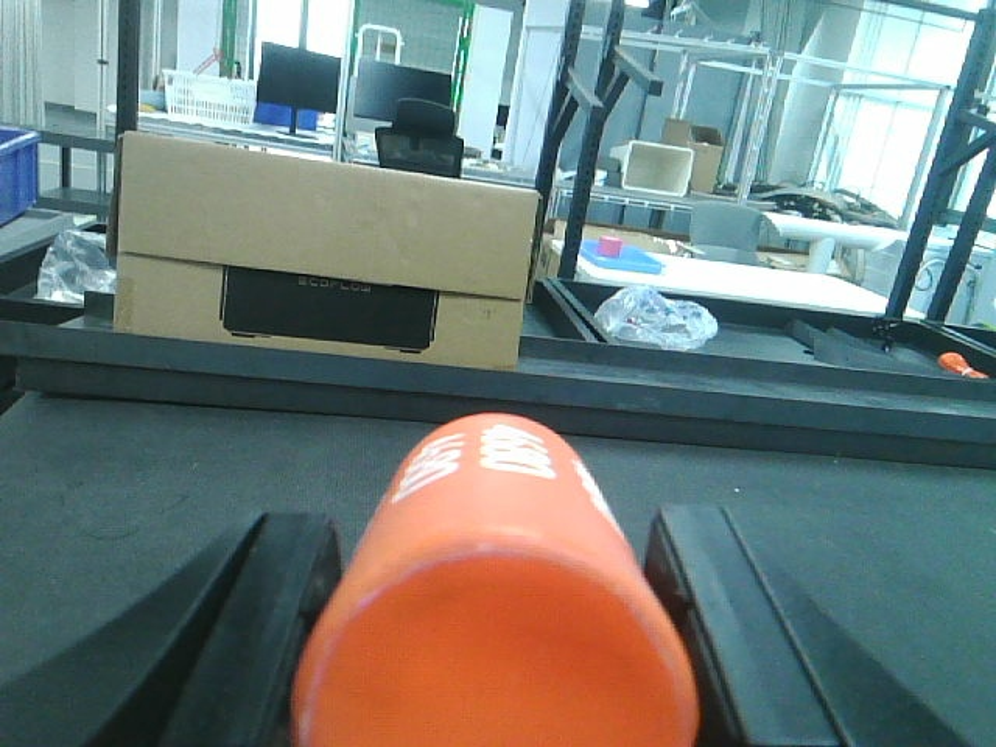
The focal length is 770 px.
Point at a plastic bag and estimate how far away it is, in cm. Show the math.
Pixel: (638, 315)
Endpoints: (597, 308), (717, 328)
Span in pixels = √((717 - 597)² + (328 - 308)²) = 122 px
Actual span ≈ 26.0 cm
Depth = focal length · actual span / span in pixels = 770 · 26.0 / 122 = 164.1 cm
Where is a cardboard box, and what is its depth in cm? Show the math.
Pixel: (246, 248)
Endpoints: (117, 230), (525, 285)
Span in pixels = √((525 - 117)² + (285 - 230)²) = 412 px
Actual span ≈ 45.3 cm
Depth = focal length · actual span / span in pixels = 770 · 45.3 / 412 = 84.7 cm
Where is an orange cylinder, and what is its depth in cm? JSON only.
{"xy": [492, 615], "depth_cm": 9.1}
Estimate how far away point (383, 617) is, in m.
0.089
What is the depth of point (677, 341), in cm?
164.4
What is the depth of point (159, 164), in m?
0.826
